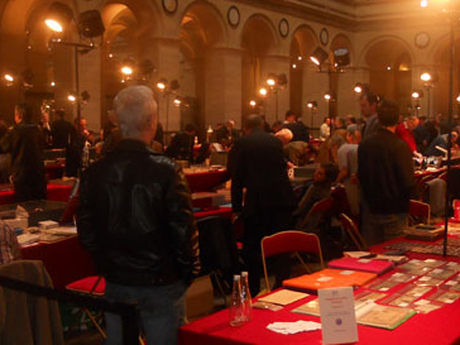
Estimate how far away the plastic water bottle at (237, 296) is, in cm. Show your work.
Edges: (236, 273), (239, 326)
Real size ≈ 24.4 cm
Size in pixels = √((239 - 236)² + (326 - 273)²) = 53 px
Focal length ≈ 620 px
Distance from the camera = focal length · real size / size in pixels = 620 · 24.4 / 53 = 285.4 cm
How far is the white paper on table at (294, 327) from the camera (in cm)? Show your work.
Edges: (267, 328), (321, 324)
Real size ≈ 24.4 cm
Size in pixels = √((321 - 267)² + (328 - 324)²) = 54 px
Distance from the camera = focal length · real size / size in pixels = 620 · 24.4 / 54 = 280.1 cm
